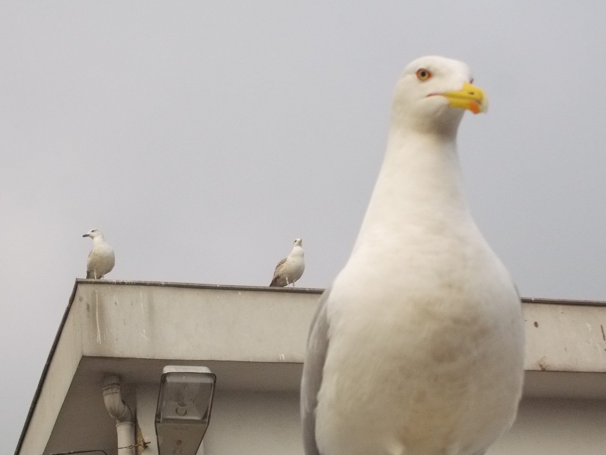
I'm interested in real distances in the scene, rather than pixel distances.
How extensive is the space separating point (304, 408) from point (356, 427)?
52 cm

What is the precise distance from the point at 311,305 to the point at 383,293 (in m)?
5.03

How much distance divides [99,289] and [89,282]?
0.10 m

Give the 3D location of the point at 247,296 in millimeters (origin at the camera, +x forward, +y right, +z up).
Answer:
(8811, -468, -586)

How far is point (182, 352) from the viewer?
8.43 meters

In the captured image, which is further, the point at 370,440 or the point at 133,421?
the point at 133,421

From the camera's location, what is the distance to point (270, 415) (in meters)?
8.96

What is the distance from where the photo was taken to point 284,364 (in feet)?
28.0

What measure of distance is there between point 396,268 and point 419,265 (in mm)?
89

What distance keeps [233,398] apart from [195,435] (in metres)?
1.39

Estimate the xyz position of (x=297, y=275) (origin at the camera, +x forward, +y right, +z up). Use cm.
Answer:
(1579, -9, -73)

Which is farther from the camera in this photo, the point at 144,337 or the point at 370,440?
the point at 144,337

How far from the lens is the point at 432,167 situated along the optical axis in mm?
4150

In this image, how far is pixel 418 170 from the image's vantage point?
13.6 ft

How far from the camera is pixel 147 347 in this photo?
8.32m

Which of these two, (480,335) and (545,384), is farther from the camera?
(545,384)

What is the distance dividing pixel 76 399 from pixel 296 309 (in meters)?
2.02

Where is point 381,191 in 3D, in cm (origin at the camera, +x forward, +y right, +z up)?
(422, 32, 14)

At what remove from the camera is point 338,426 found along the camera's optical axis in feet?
13.8

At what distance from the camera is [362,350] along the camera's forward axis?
395 cm

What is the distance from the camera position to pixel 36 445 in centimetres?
951
